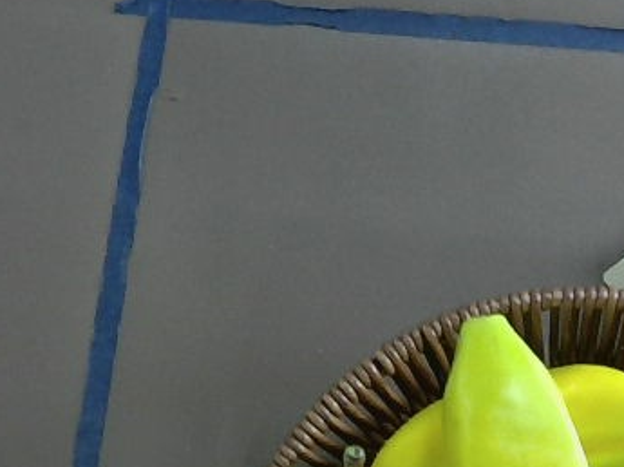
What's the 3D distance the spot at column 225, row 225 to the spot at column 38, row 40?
The distance is about 106 millimetres.

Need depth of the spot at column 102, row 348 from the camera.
Close to 314 millimetres.

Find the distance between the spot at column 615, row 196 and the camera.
That's 308 millimetres.

